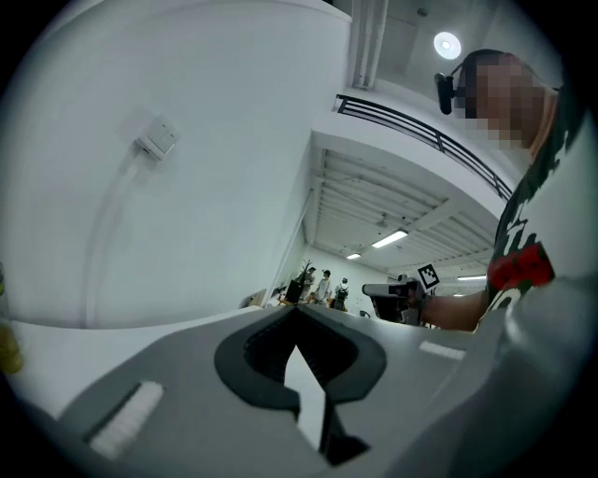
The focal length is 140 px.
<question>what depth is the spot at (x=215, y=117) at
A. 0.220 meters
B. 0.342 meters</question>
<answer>B. 0.342 meters</answer>
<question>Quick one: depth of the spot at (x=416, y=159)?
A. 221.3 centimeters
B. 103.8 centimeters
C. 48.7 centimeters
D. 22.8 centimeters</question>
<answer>B. 103.8 centimeters</answer>
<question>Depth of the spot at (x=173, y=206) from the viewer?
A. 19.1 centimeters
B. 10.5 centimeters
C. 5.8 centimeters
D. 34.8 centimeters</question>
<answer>D. 34.8 centimeters</answer>
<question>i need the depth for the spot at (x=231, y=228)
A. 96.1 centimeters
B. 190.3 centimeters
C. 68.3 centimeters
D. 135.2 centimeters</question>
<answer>C. 68.3 centimeters</answer>
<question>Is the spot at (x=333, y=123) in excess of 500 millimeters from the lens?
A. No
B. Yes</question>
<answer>B. Yes</answer>
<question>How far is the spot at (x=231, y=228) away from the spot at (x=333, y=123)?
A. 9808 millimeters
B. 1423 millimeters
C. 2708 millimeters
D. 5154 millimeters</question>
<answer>B. 1423 millimeters</answer>
